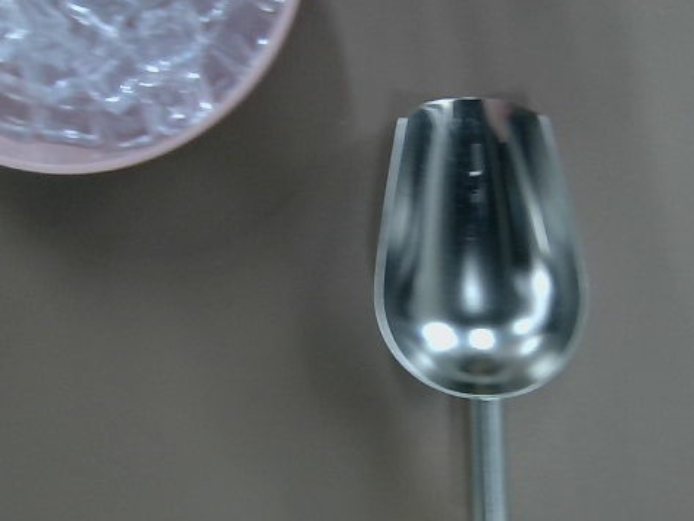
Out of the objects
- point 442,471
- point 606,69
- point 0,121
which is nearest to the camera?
point 0,121

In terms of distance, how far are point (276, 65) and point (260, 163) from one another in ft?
0.17

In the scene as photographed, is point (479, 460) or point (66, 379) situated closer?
point (479, 460)

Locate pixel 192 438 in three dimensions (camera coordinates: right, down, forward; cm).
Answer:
(-8.8, 10.1, 38.6)

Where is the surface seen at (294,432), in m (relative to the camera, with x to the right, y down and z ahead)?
(-0.030, 0.097, 0.381)

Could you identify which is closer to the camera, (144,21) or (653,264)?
(144,21)

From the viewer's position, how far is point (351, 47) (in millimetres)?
356

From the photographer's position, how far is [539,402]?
0.37m

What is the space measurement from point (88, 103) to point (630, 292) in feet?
0.94

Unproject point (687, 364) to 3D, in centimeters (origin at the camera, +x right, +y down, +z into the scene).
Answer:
(18.4, 5.6, 36.0)

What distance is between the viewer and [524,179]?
337mm

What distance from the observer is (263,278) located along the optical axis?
37.3cm

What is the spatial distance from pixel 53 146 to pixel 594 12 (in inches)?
10.61

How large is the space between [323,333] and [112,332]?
0.12 m

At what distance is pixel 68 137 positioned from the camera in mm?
316

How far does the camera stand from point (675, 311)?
357mm

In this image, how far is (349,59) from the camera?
35.7 cm

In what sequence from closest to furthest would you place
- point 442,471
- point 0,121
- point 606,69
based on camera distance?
point 0,121 < point 606,69 < point 442,471

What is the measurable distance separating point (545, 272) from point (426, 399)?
0.10 metres

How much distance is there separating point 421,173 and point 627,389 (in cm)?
16.4

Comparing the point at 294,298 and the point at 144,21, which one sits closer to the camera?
the point at 144,21

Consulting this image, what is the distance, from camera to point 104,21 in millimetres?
326

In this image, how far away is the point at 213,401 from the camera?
1.255 feet
